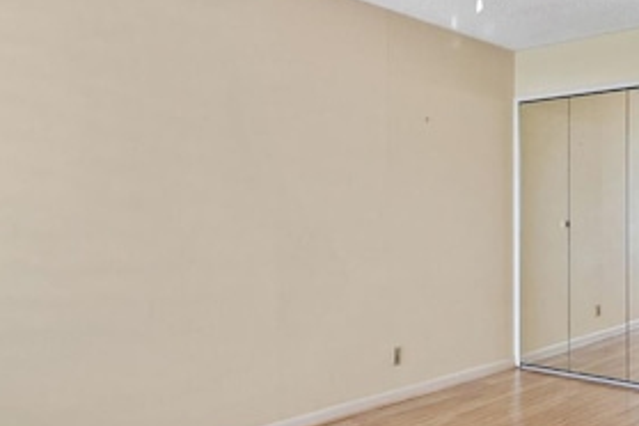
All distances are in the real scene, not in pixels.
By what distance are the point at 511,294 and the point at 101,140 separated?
3.25 metres

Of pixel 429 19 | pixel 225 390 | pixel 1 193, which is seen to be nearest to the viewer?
pixel 1 193

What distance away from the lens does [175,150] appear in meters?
3.30

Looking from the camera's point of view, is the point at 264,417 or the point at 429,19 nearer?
the point at 264,417

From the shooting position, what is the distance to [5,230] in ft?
9.41

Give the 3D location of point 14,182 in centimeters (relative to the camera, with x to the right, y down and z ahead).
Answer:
(-120, -12, 289)

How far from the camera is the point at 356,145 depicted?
13.0 feet

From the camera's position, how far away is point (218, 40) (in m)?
3.43

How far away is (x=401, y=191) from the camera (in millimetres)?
4208

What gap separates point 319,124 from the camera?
12.5 ft

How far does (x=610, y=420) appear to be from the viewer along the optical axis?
11.5 feet

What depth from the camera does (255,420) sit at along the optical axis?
3.52 metres

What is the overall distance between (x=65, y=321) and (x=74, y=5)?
1.36 meters

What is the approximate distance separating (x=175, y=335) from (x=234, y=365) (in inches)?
14.6

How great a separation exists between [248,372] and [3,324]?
3.84 ft

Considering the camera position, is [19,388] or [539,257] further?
[539,257]

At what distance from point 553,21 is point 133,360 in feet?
10.8

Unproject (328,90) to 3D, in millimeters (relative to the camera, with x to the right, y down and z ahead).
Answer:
(83, -714, 3845)

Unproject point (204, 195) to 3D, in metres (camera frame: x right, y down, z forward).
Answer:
(-0.54, -0.08, 3.38)

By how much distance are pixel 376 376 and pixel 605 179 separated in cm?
231

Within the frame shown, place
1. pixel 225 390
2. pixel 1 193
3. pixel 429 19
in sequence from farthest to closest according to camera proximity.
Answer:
1. pixel 429 19
2. pixel 225 390
3. pixel 1 193

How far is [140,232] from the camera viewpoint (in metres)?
3.18

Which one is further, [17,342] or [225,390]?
[225,390]
